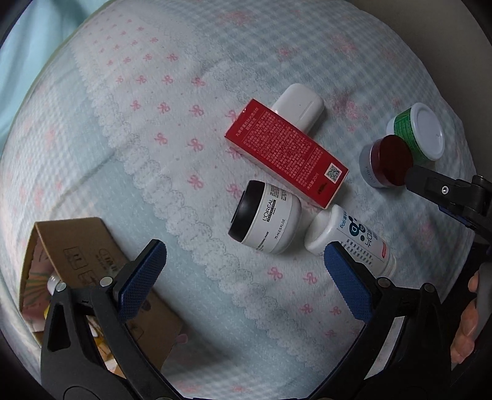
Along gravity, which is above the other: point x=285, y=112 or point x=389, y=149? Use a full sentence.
The one that's higher is point x=389, y=149.
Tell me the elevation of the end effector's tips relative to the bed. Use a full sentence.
The tool tip's height over the bed is 0.050 m.
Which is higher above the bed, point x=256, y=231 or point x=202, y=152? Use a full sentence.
The one that's higher is point x=256, y=231.
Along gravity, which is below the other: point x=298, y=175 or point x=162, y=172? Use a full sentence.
The one that's lower is point x=162, y=172.
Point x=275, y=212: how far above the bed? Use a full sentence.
Relative to the bed, the height of point x=275, y=212 is 0.047 m.
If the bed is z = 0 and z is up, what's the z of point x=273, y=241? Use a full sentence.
Measured up from the bed, point x=273, y=241 is at 0.045 m.
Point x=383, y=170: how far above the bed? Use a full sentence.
Point x=383, y=170 is 0.036 m above the bed.
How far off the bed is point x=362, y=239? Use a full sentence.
Measured up from the bed, point x=362, y=239 is at 0.043 m.
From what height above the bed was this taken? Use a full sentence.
The camera is 0.181 m above the bed.
